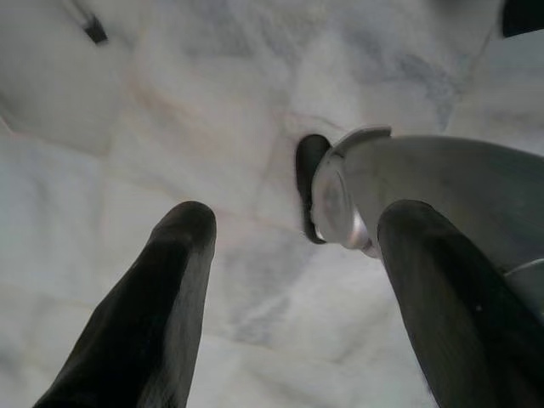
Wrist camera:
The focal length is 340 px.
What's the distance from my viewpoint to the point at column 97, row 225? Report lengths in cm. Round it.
Roughly 59 centimeters from the viewpoint.

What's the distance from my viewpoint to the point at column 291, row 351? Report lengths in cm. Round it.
Roughly 66 centimeters from the viewpoint.

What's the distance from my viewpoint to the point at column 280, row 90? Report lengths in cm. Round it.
Roughly 56 centimeters from the viewpoint.

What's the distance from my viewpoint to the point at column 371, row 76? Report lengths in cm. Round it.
Roughly 56 centimeters from the viewpoint.

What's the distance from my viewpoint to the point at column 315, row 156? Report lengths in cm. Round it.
Roughly 55 centimeters from the viewpoint.

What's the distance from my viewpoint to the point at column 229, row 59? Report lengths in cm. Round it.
Roughly 54 centimeters from the viewpoint.

